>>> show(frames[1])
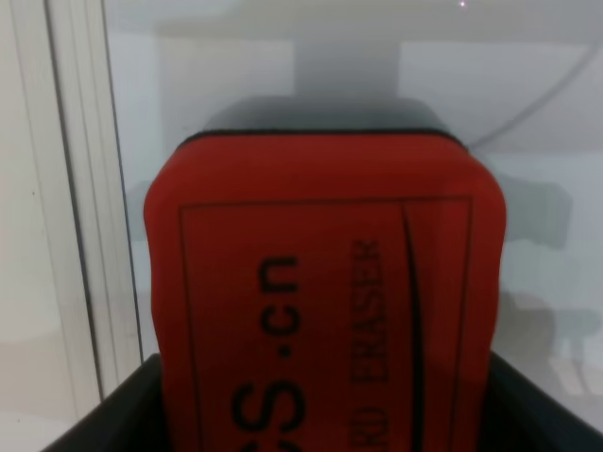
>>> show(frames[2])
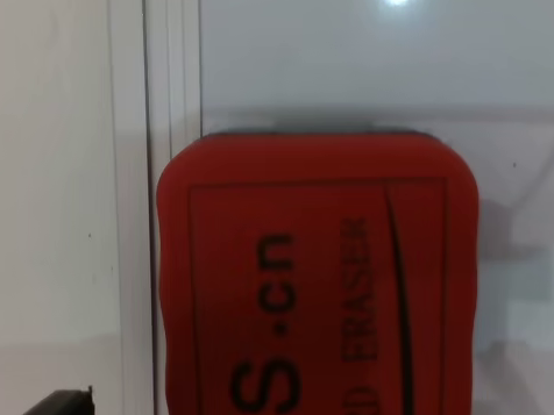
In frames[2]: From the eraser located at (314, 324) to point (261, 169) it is 2.8 centimeters.
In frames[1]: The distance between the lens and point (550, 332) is 12.6 centimeters.
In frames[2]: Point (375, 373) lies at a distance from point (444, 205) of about 3.2 centimeters.
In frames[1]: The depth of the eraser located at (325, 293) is 8.9 centimeters.
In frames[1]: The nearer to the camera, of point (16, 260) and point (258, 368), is point (258, 368).
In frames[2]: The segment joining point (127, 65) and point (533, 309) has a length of 9.2 centimeters.
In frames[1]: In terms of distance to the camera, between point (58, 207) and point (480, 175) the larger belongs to point (58, 207).
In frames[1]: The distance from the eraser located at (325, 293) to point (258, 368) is 1.6 centimeters.
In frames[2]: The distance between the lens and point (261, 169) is 11.9 centimeters.
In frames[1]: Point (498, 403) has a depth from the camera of 9.0 centimeters.
